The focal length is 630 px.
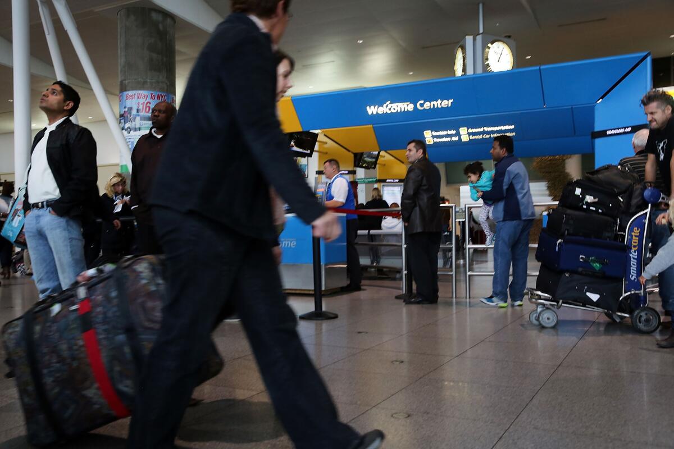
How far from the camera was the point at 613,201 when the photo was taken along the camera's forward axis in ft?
15.5

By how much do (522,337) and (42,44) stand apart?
14930 mm

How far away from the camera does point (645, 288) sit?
4691 mm

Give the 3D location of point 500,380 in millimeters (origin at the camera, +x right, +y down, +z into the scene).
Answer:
(831, 796, 3207)

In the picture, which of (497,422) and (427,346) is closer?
(497,422)

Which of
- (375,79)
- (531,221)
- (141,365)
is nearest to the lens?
(141,365)

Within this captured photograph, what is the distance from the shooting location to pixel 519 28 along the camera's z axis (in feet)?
46.9

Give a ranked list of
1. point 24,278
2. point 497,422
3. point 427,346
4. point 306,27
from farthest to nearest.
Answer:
point 306,27
point 24,278
point 427,346
point 497,422

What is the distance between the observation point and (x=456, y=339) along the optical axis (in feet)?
14.7

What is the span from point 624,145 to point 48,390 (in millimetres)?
7960

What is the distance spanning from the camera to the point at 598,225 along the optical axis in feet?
15.8

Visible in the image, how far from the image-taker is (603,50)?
16344 millimetres

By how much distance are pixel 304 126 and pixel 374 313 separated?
5829mm

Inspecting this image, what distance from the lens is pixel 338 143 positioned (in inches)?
470

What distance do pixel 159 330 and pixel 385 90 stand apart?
904 cm

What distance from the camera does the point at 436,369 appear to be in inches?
138

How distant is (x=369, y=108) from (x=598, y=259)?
6.39 m

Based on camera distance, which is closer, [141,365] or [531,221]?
[141,365]

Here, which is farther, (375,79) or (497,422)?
(375,79)

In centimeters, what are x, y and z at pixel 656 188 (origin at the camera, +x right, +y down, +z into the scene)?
(235, -27, 464)

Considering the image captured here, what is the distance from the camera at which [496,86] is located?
9.57 m

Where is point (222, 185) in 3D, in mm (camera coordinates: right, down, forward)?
(-313, -106, 1716)

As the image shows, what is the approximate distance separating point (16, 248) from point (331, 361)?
1299 centimetres
